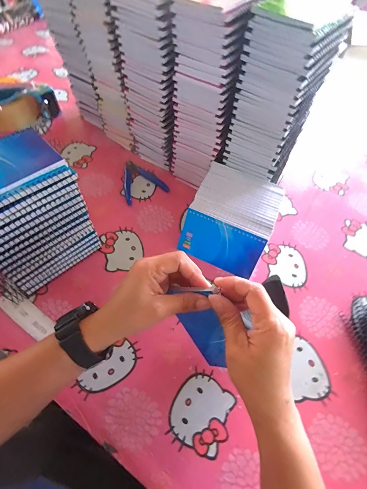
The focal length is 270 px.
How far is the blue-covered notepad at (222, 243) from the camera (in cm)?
43.2
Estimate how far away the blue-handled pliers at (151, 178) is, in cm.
54.7
